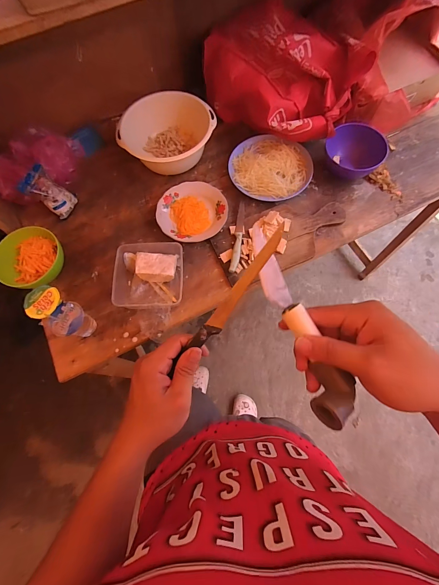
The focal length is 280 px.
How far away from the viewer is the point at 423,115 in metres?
0.817

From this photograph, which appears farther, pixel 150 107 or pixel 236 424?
pixel 150 107

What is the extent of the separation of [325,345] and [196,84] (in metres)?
0.964

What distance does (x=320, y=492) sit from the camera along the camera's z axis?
28.8 cm

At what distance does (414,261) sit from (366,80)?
1031 mm

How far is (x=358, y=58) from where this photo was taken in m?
0.680

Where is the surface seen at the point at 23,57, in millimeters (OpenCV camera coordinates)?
(-449, -538, 647)

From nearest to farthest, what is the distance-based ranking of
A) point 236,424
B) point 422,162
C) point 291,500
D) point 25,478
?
point 291,500 < point 236,424 < point 422,162 < point 25,478

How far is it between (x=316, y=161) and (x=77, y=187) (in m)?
0.645

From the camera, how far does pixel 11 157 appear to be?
0.700 m

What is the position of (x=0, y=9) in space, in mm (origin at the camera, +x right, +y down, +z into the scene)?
(-323, -417, 416)

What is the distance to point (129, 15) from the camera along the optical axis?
690 millimetres

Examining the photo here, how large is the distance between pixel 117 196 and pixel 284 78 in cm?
53.8

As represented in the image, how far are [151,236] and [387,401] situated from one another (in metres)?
0.641

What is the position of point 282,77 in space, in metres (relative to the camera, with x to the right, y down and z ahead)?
(0.163, -0.558, 0.733)

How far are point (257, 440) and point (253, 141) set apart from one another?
0.759 metres

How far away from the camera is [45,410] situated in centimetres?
132.4

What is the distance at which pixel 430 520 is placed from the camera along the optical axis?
110.7 centimetres

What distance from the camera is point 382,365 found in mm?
222

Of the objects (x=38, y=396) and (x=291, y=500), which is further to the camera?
(x=38, y=396)

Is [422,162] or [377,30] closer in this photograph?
[377,30]

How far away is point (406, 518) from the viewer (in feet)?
3.755

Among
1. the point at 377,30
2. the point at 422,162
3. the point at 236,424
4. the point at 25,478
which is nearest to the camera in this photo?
the point at 236,424
